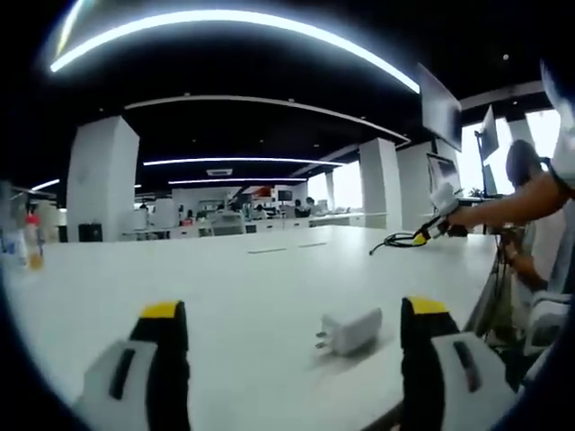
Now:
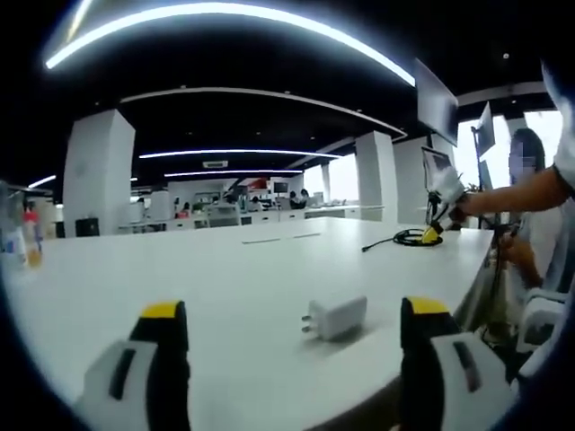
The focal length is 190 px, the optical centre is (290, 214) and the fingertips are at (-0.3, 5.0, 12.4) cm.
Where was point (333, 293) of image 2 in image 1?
[344, 305]
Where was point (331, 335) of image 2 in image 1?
[346, 350]
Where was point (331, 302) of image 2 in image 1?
[345, 316]
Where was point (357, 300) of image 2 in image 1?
[372, 313]
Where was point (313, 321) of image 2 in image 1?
[327, 337]
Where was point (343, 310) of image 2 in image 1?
[359, 324]
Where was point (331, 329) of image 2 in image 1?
[346, 345]
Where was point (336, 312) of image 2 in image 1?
[352, 327]
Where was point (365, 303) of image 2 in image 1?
[380, 317]
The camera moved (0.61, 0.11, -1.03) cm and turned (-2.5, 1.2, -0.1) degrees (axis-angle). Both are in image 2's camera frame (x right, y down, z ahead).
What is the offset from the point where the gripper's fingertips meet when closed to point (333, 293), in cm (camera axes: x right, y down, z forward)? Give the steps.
Same point in image 1: (344, 305)
Lens distortion: too large to triangulate
Depth ~ 16.8 cm
Right of the camera ~ 4.1 cm
Down from the camera ~ 7.6 cm
From the fingertips = (right, down, depth) - fingertips = (4.1, 7.6, 16.8) - (-0.3, 5.0, 12.4) = (4.4, 2.6, 4.4) cm
Would closing now pinch that exact spot? no
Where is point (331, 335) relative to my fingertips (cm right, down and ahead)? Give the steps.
Same point in image 1: (346, 350)
Lens distortion: too large to triangulate
Depth ~ 13.9 cm
Right of the camera ~ 3.5 cm
Down from the camera ~ 10.6 cm
From the fingertips = (right, down, depth) - fingertips = (3.5, 10.6, 13.9) - (-0.3, 5.0, 12.4) = (3.8, 5.6, 1.5) cm
Would closing now pinch that exact spot? no
